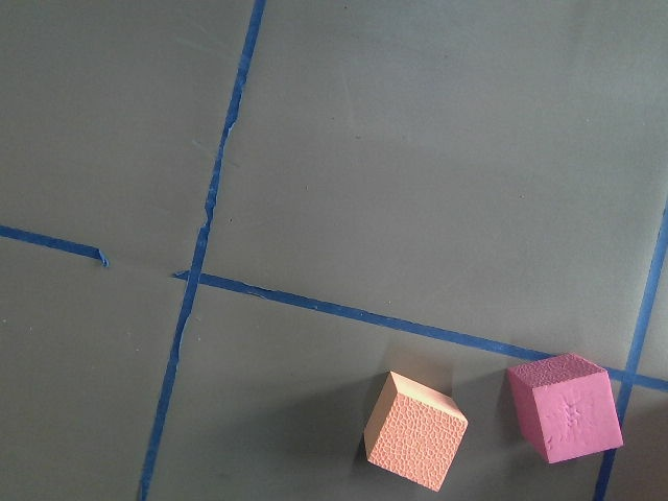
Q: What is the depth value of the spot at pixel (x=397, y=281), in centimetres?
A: 43.1 centimetres
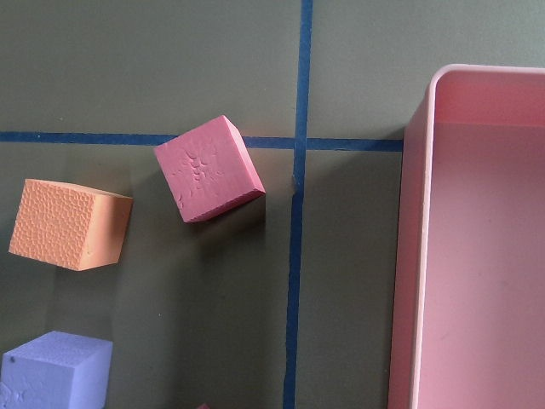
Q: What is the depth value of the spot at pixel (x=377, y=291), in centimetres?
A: 33.4 centimetres
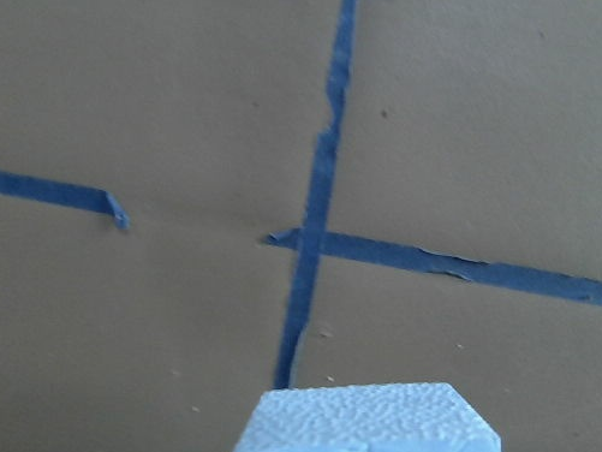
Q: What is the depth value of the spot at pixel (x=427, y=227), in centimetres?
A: 22.7 centimetres
